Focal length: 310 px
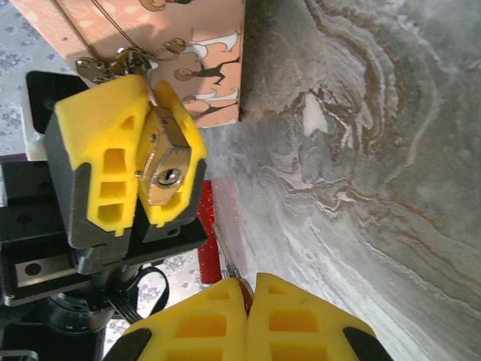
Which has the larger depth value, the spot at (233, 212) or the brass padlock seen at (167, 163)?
the spot at (233, 212)
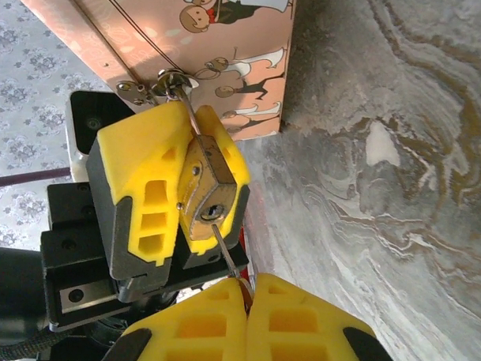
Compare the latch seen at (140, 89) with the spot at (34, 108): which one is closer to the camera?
the latch seen at (140, 89)
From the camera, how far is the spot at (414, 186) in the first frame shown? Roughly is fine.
roughly 0.08 m
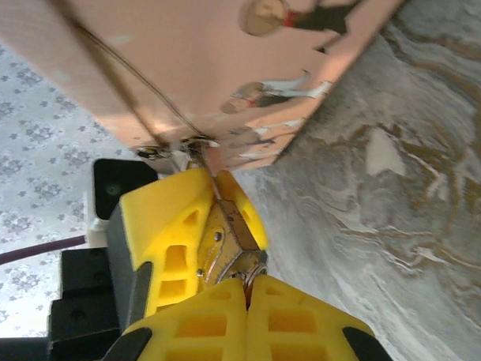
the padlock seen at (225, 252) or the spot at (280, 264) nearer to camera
the padlock seen at (225, 252)
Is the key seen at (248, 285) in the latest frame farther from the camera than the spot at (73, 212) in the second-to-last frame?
nope
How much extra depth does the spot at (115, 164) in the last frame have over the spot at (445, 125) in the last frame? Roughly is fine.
roughly 0.12 m
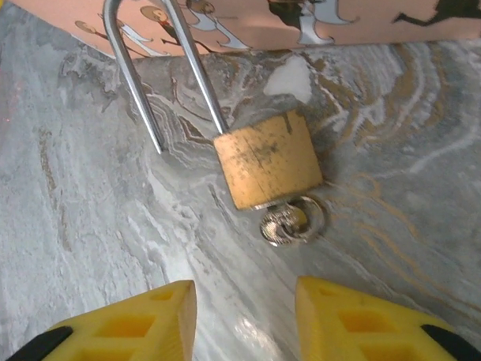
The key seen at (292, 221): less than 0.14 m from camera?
yep
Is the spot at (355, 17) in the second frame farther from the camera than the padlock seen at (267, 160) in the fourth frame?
yep
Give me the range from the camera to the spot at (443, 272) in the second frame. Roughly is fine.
roughly 0.09 m
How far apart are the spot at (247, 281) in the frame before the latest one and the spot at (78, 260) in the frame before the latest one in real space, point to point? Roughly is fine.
roughly 0.11 m
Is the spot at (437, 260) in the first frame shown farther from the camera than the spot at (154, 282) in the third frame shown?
nope
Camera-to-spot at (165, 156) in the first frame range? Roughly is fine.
roughly 0.12 m
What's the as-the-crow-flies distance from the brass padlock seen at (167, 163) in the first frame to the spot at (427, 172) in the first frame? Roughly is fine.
roughly 0.09 m
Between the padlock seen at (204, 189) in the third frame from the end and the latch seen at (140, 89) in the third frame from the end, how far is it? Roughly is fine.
roughly 0.06 m
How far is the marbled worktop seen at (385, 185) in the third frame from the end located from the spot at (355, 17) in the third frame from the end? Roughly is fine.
roughly 0.07 m
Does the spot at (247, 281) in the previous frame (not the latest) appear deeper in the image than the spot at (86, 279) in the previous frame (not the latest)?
nope
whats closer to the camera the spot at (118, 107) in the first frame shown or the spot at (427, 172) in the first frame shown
the spot at (427, 172) in the first frame shown
